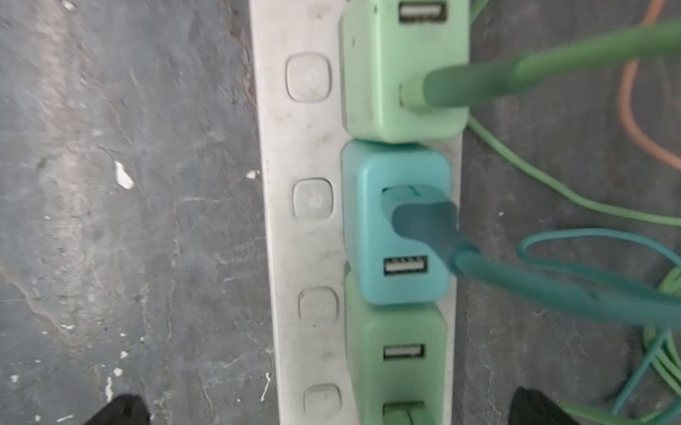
the point at (535, 227) camera depth	200 mm.
the power strip camera distance	137 mm.
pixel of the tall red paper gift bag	Not in frame.
the point at (270, 5) to the point at (590, 162) dist	167 mm.
